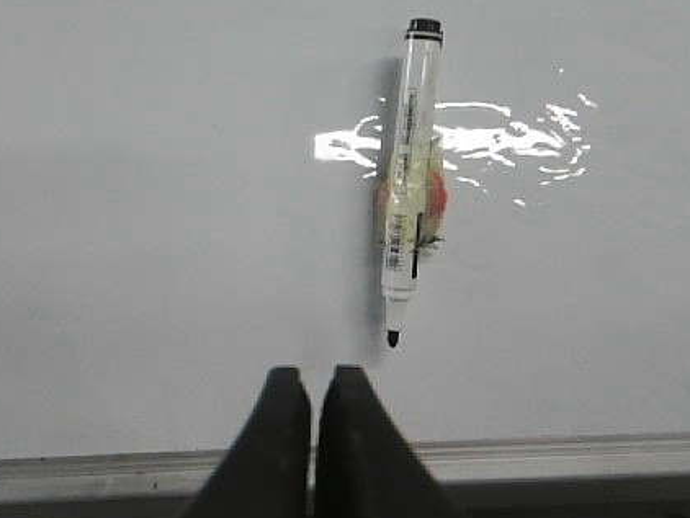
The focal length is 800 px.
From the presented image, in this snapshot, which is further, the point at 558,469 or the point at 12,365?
the point at 558,469

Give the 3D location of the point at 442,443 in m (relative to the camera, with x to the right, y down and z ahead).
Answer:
(0.043, 0.081, 0.365)

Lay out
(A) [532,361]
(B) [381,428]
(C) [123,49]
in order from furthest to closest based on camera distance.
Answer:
1. (A) [532,361]
2. (C) [123,49]
3. (B) [381,428]

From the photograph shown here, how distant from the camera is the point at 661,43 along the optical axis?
1.168ft

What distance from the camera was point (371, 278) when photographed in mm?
355

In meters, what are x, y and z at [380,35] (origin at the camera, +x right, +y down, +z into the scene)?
(0.015, -0.097, 0.345)

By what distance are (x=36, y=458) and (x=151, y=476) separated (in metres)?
0.049

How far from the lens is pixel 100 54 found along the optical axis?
13.13 inches

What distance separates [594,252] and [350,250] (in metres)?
0.108

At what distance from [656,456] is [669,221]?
0.105m

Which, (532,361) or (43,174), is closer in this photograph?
(43,174)

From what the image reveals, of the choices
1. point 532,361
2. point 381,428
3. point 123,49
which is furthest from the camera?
point 532,361

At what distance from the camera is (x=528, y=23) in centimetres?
35.0

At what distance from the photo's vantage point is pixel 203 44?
337 mm

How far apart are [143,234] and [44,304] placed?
5.0 centimetres

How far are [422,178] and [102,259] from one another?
140 millimetres

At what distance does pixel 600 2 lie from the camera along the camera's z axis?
35.2 centimetres

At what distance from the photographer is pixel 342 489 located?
88mm

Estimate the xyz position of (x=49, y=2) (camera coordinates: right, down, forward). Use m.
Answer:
(-0.124, -0.108, 0.329)

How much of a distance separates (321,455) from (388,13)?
277 millimetres

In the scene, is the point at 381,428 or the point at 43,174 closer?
the point at 381,428

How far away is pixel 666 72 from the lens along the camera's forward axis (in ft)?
1.173

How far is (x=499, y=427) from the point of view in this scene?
367mm
